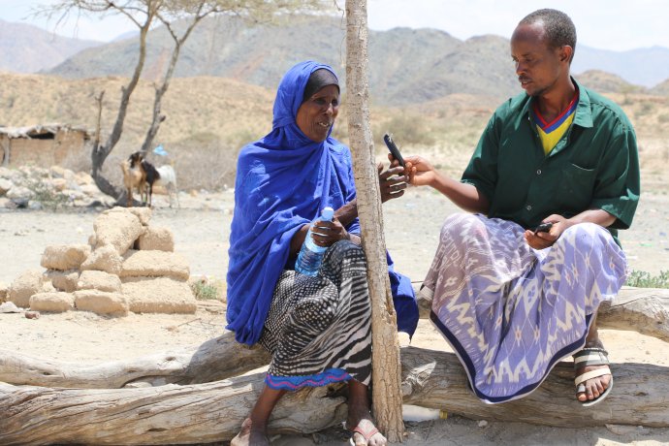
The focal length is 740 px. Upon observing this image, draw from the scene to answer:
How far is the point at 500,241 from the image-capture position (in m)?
3.21

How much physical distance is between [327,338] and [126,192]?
11.1m

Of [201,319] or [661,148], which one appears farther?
[661,148]

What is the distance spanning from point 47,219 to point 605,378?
10014 millimetres

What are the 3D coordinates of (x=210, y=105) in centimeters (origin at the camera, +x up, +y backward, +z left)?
(695, -4369, 730)

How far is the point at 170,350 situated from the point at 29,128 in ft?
59.7

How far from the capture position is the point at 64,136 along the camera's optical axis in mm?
20297

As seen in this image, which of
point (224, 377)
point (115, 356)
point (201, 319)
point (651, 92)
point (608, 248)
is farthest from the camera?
point (651, 92)

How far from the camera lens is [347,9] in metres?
2.97

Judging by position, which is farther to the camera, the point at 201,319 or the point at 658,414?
the point at 201,319

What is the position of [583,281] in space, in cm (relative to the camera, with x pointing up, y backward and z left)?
(-24, -300, -101)

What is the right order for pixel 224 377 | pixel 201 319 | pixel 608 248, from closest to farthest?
pixel 608 248 < pixel 224 377 < pixel 201 319

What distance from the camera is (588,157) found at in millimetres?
3301

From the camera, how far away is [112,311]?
5660 millimetres

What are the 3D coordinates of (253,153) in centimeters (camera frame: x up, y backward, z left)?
(32, -347, 38)

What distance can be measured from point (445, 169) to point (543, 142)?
1864 centimetres

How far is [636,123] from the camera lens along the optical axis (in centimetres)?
3244

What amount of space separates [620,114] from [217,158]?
15233mm

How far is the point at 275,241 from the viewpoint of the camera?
10.7ft

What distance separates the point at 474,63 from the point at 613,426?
257 ft

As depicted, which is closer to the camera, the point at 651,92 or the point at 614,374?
the point at 614,374

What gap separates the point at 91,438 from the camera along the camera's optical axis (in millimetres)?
3295

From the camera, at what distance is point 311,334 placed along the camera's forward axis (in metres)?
3.03
